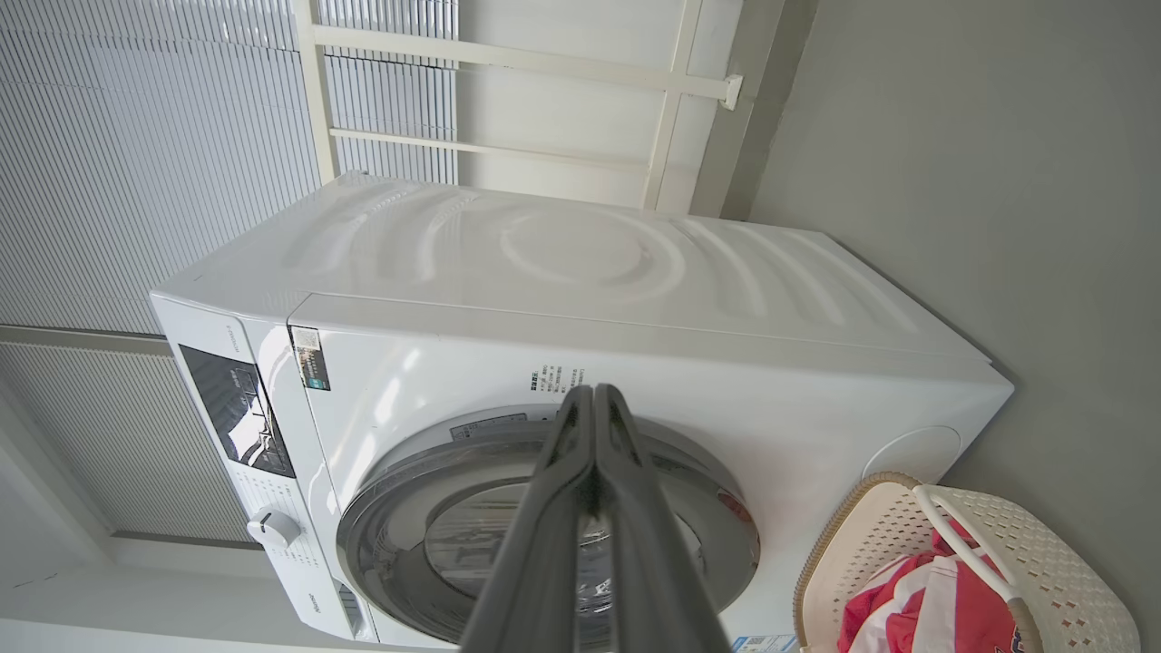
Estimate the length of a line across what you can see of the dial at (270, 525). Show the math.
Actual size: about 5.5 cm
Endpoints: (257, 512), (289, 544)
Size in pixels = sqrt((289 - 257)^2 + (544 - 512)^2) = 45 px
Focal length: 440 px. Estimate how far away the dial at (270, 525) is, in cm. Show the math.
Distance from the camera = focal length * actual size / size in pixels = 440 * 5.5 / 45 = 53.8 cm
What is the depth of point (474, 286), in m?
0.454
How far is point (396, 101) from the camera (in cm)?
113.9
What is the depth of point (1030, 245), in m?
0.437
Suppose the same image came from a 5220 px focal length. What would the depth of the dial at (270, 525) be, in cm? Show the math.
Distance from the camera = focal length * actual size / size in pixels = 5220 * 5.5 / 45 = 638.0 cm
